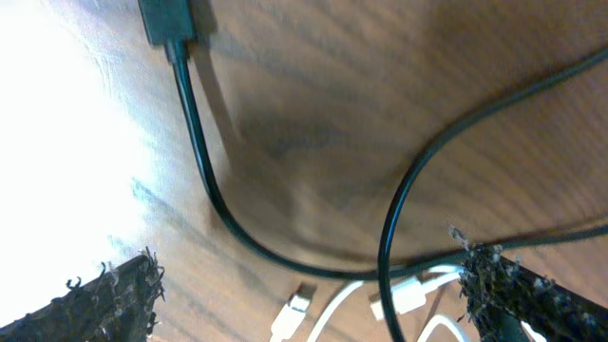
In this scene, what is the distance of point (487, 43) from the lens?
0.124m

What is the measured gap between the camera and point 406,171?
5.38 inches

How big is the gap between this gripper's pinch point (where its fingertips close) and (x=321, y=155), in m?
0.053

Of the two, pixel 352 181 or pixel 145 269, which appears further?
pixel 352 181

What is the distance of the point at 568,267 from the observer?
174mm

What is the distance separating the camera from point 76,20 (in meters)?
0.099

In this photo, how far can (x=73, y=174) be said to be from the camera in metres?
0.114

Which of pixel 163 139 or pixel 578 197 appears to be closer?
pixel 163 139

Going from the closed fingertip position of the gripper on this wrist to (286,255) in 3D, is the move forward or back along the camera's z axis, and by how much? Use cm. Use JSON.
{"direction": "forward", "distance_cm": 4.5}

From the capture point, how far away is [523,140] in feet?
0.465

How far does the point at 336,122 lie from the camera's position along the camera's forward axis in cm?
12.4

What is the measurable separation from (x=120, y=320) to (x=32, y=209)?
0.068 m

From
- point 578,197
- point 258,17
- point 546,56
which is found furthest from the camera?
point 578,197

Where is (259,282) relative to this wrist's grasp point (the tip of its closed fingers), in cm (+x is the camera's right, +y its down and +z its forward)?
(-1.9, 1.7, 4.8)

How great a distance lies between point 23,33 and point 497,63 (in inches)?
6.83

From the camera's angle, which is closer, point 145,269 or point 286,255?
point 145,269

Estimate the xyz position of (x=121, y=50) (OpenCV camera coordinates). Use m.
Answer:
(-0.061, -0.040, 0.104)

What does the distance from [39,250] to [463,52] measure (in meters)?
0.187

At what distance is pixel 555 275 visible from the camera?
0.175 meters

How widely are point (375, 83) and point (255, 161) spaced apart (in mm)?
57

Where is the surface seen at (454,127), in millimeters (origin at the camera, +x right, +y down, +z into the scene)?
(67, -18, 133)

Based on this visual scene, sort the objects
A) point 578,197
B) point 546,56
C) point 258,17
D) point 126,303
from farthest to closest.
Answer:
point 578,197 > point 546,56 > point 258,17 > point 126,303

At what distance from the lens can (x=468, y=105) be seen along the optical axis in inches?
5.19

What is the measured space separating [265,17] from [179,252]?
0.100 meters

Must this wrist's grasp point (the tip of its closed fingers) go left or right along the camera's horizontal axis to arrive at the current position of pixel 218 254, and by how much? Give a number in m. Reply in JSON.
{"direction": "left", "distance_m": 0.036}

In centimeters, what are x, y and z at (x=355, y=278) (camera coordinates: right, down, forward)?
(2.7, 5.3, 15.0)

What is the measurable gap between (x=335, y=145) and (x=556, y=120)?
106 mm
